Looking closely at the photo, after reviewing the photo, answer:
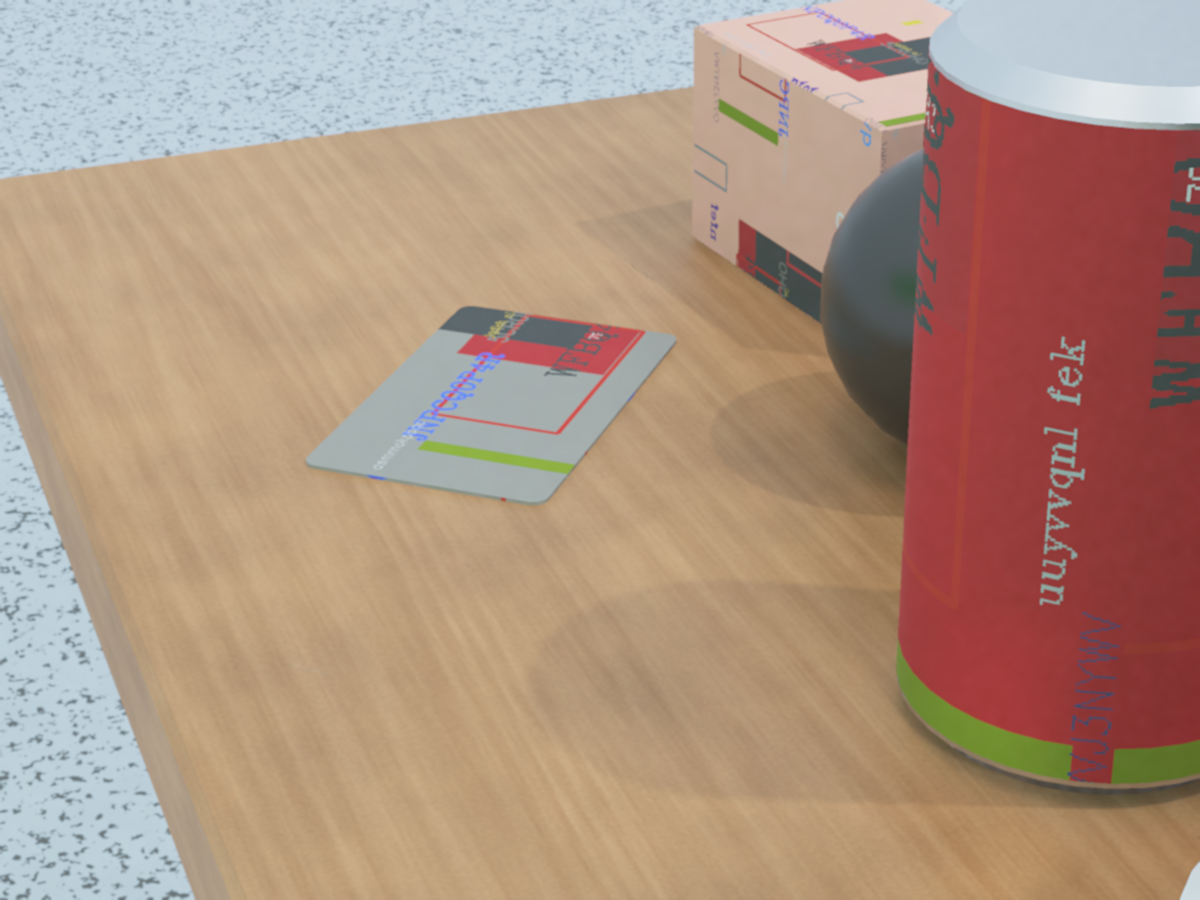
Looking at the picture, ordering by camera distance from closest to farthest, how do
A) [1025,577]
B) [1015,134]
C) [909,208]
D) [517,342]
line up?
[1015,134] < [1025,577] < [909,208] < [517,342]

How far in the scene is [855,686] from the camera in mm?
441

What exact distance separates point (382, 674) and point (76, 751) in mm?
1582

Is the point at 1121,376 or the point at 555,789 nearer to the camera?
the point at 1121,376

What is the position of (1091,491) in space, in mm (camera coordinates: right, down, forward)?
(75, 6, 382)

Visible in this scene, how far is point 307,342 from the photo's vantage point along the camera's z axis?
573 mm

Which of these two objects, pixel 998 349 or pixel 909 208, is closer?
pixel 998 349

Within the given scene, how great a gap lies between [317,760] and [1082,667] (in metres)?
0.128

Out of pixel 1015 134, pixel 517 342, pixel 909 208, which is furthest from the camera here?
pixel 517 342

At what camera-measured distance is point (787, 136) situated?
1.877 feet

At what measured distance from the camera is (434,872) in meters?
0.394

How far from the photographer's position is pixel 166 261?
0.616 m

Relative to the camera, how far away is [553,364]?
55.9cm

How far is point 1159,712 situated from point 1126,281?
7.6cm

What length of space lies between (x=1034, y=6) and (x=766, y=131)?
7.59 inches

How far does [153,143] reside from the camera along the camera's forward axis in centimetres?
320.2

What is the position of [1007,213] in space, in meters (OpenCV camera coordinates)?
(0.060, -0.035, 0.370)

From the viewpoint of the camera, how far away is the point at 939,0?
3717 millimetres

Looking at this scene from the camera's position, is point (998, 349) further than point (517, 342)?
No

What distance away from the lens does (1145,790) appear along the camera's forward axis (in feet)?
1.342

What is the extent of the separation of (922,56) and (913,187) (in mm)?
99

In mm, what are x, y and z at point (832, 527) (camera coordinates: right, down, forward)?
(46, 15, 493)

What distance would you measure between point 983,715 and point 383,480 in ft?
0.503
